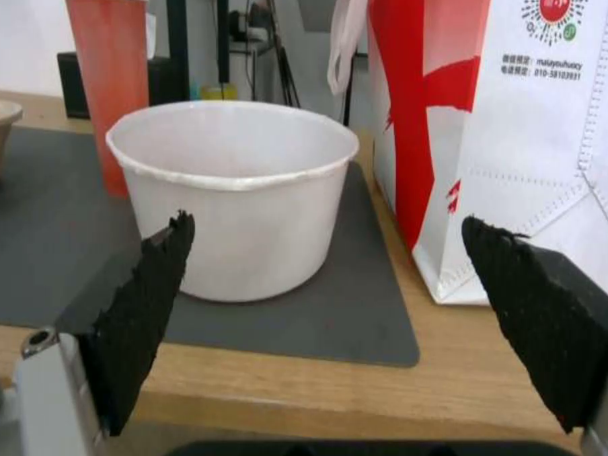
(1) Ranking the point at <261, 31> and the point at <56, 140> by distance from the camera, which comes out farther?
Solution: The point at <261, 31>
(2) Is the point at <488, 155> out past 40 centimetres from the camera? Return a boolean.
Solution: False
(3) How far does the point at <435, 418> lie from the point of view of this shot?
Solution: 21.1 centimetres
